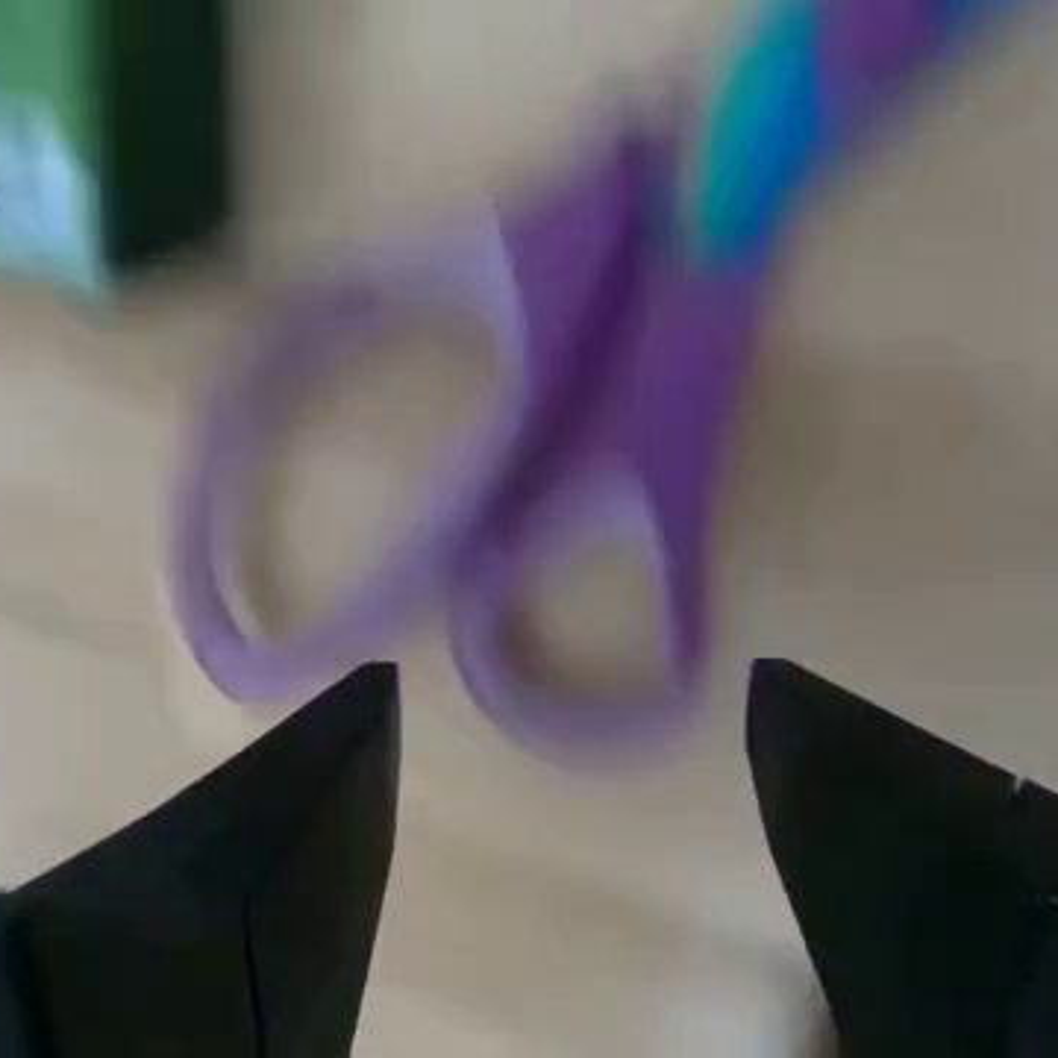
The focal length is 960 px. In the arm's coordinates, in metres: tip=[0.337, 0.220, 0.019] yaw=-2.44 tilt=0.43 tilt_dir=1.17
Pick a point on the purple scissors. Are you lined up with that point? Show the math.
Purple scissors: pixel (506, 468)
Going straight down, the gripper lands at: (623, 589)
Gap right in the image ≈ -0.014 m
Gap up in the image ≈ 0.019 m
Image right, in the arm's axes = (cos(yaw), sin(yaw)) = (cos(-2.44), sin(-2.44)) = (-0.764, -0.645)
Image up, in the arm's axes = (-sin(yaw), cos(yaw)) = (0.645, -0.764)
Move = gap right × image right + gap up × image up = -0.014 × (-0.764, -0.645) + 0.019 × (0.645, -0.764) = (0.023, -0.005) m
Goal = tip + move = (0.337, 0.220) + (0.023, -0.005) = (0.360, 0.215) m
Distance to move = √(0.023² + (-0.005)²) = 0.024 m
Lined up (within 0.02 m)? 0.024 ≥ 0.02, so no
